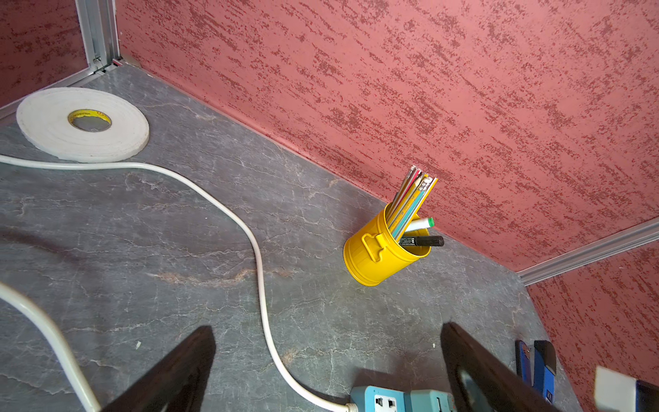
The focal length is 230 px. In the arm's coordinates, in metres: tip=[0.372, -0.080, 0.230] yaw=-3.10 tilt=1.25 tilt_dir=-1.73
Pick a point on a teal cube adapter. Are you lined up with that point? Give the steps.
Teal cube adapter: pixel (422, 399)
Where the gripper would land, going straight down: (221, 388)
Error right in the image ≈ 0.220 m
Error up in the image ≈ -0.006 m
Image right, in the arm's axes = (cos(yaw), sin(yaw)) = (cos(-3.10), sin(-3.10)) = (-0.999, -0.042)
Image up, in the arm's axes = (-sin(yaw), cos(yaw)) = (0.042, -0.999)
Move = error right * image right + error up * image up = 0.220 * (-0.999, -0.042) + (-0.006) * (0.042, -0.999) = (-0.220, -0.003) m
Goal = tip + move = (0.372, -0.080) + (-0.220, -0.003) = (0.152, -0.083) m
Distance to move = sqrt((-0.220)^2 + (-0.003)^2) = 0.220 m
Lined up (within 0.02 m)? 0.220 >= 0.02, so no
